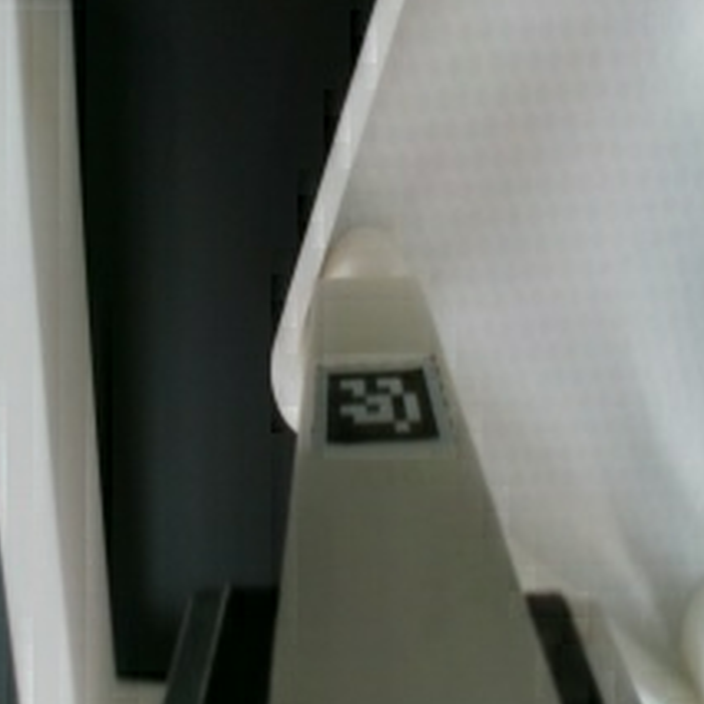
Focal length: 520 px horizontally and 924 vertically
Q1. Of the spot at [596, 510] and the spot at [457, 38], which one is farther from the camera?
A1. the spot at [596, 510]

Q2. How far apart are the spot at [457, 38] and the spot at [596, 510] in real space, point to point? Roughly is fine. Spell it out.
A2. twelve centimetres

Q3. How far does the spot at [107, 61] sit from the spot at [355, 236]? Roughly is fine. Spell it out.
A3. nine centimetres

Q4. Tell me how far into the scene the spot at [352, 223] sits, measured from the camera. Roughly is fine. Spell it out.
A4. nineteen centimetres

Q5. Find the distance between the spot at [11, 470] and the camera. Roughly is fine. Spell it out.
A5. eighteen centimetres

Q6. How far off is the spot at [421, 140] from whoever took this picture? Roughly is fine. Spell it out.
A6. eighteen centimetres

